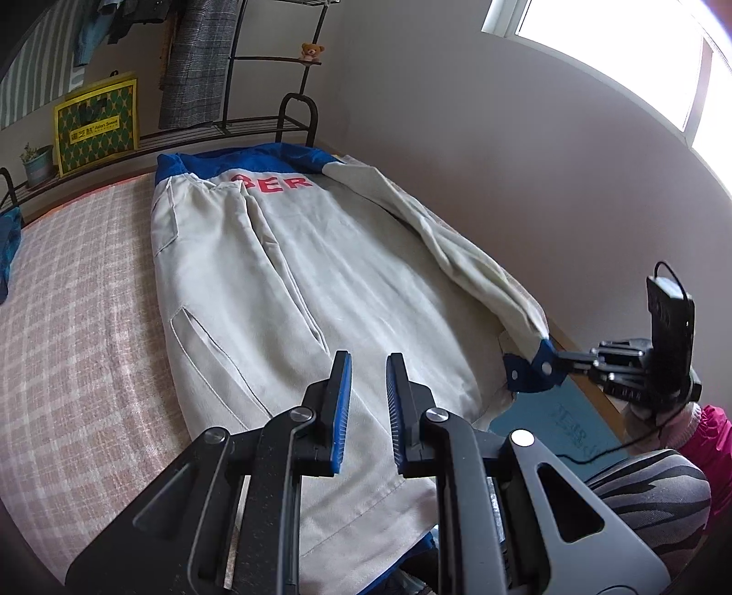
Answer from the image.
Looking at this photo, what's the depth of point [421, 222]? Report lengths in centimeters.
45.2 cm.

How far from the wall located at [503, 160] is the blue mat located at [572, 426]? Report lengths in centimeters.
93.1 cm.

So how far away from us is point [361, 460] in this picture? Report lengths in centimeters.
18.5 cm.

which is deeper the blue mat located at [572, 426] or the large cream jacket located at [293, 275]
The blue mat.

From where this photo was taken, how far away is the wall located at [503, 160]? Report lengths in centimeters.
87.3 cm.

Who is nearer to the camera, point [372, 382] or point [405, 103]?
Point [372, 382].

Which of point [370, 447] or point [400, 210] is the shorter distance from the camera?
Point [370, 447].

